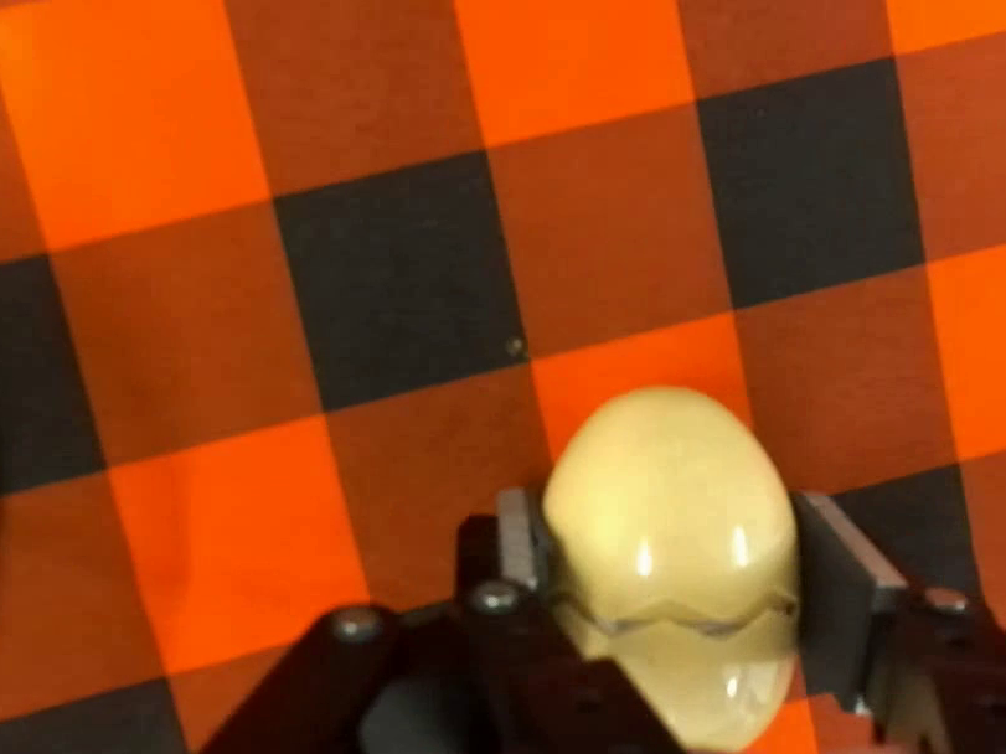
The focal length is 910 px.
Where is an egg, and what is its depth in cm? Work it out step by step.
Pixel: (674, 563)
Opposite edges: (560, 587), (796, 555)
Apparent size = sqrt((796 - 560)^2 + (587 - 555)^2) = 238 px
Actual size: about 4.0 cm
Depth = focal length * actual size / apparent size = 910 * 4.0 / 238 = 15.3 cm
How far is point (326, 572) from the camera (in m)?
0.182
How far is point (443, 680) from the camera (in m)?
0.118
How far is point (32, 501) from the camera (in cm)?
17.4
